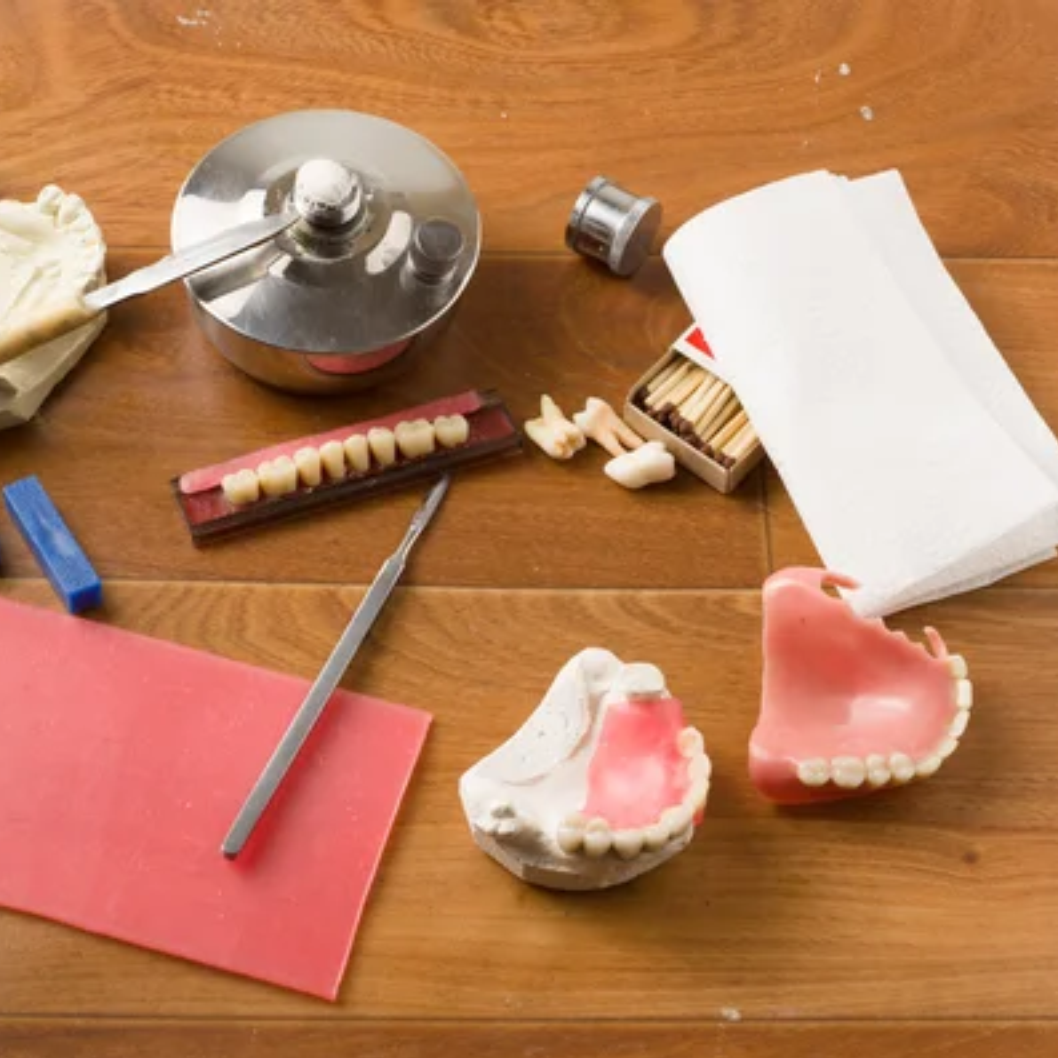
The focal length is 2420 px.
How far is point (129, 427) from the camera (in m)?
0.682
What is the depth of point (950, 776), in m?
0.641
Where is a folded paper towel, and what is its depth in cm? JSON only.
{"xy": [878, 390], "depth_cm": 67.5}
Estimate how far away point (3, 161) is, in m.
0.727
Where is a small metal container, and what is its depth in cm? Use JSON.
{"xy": [334, 249], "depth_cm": 66.8}
